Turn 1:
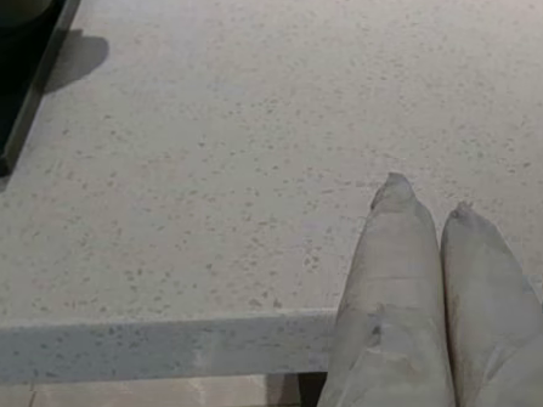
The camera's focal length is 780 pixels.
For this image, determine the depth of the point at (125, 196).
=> 386 millimetres
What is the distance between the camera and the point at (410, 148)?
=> 393 millimetres
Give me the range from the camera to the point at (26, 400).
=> 1392 millimetres
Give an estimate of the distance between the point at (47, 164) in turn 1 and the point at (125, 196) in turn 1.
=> 53 millimetres
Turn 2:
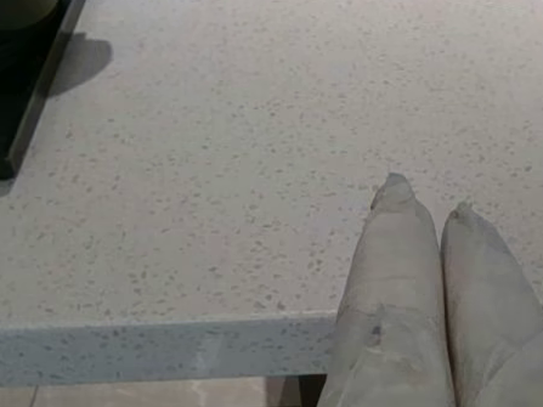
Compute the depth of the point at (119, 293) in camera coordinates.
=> 337 millimetres
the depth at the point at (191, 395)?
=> 1372 millimetres
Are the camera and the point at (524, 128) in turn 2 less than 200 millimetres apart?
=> no
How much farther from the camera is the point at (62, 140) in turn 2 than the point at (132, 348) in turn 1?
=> 118 millimetres
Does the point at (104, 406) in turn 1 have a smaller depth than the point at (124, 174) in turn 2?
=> no
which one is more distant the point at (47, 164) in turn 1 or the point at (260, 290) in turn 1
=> the point at (47, 164) in turn 1
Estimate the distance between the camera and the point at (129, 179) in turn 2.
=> 401 millimetres
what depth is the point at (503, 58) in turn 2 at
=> 459 millimetres
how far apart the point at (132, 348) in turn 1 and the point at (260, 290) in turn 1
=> 56 millimetres
